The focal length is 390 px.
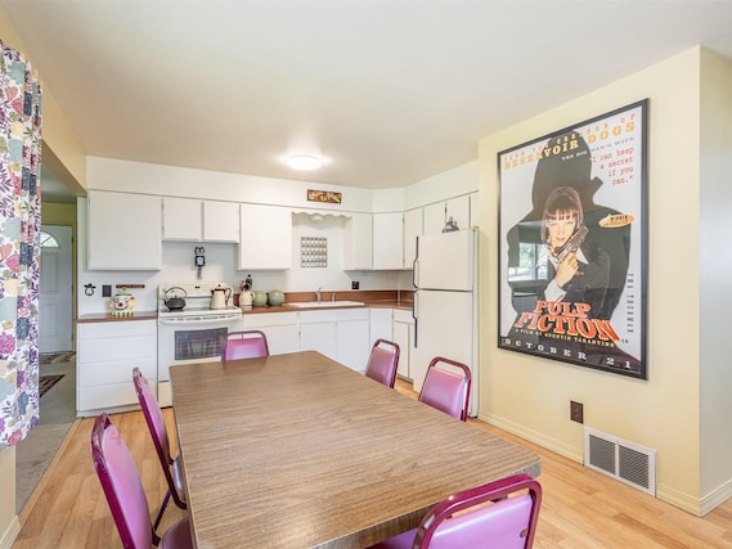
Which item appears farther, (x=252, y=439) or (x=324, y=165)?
(x=324, y=165)

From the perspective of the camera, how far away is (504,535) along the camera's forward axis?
84 centimetres

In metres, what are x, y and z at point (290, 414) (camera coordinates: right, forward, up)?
(-0.31, 1.57, -0.56)

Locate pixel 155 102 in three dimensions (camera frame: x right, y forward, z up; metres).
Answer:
(-1.39, 2.57, 1.13)

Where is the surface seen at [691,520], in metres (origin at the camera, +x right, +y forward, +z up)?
(1.64, 1.96, -1.24)

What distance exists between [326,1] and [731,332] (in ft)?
8.90

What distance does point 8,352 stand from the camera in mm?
1530

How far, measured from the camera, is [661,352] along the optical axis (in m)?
2.14

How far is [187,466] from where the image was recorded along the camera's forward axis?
1.15m

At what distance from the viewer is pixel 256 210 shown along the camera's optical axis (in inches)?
173

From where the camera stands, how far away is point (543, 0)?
5.35 feet

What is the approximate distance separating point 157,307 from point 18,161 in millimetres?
2798

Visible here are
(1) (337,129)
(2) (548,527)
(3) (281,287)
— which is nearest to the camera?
(2) (548,527)

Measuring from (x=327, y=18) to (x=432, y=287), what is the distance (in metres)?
2.47

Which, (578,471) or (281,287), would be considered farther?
(281,287)

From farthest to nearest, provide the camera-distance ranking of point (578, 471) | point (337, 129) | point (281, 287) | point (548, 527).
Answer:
point (281, 287) → point (337, 129) → point (578, 471) → point (548, 527)

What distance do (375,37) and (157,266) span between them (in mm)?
3155

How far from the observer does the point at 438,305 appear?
3634 millimetres

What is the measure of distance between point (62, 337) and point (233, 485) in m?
6.35

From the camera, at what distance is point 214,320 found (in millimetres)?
3831

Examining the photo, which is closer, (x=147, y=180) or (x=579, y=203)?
(x=579, y=203)

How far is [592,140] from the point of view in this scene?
7.95ft

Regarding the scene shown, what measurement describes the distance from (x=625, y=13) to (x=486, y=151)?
153cm
